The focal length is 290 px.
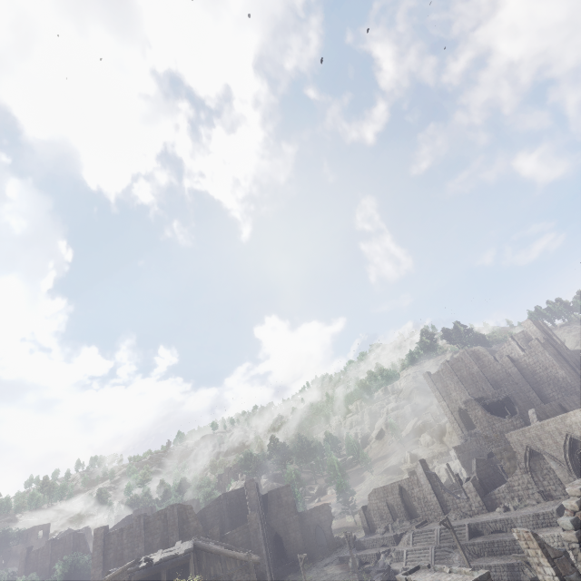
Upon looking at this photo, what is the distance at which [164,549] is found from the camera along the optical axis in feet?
90.5

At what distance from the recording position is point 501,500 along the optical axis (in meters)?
30.3

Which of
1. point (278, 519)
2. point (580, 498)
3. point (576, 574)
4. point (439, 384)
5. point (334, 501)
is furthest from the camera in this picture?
point (334, 501)

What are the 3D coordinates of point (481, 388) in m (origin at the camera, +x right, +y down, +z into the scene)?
(33.26, 17.14, 50.56)

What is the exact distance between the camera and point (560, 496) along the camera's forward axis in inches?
1048

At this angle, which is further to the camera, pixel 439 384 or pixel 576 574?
pixel 439 384

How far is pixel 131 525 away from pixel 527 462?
47.4m

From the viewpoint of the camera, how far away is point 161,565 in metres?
25.0

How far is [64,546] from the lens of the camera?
178 feet

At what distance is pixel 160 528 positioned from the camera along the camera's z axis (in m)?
37.9

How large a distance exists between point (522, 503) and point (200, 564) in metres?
31.6

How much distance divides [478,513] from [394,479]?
4762 cm

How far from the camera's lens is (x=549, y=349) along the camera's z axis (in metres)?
44.9

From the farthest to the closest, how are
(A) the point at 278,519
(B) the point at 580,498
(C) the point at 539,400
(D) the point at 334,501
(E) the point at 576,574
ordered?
(D) the point at 334,501
(A) the point at 278,519
(C) the point at 539,400
(B) the point at 580,498
(E) the point at 576,574

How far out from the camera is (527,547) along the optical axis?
586 inches

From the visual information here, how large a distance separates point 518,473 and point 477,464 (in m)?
6.57

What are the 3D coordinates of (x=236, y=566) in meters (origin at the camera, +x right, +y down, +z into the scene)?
(-5.10, 25.99, 27.41)

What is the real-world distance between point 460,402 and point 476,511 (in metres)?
24.3

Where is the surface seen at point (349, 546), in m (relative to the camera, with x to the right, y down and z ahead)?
(6.60, 28.91, 32.75)

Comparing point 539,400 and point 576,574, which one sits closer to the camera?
point 576,574

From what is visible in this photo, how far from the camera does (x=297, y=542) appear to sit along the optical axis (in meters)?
47.1

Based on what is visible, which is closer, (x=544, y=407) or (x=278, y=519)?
(x=544, y=407)

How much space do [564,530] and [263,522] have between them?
1649 inches
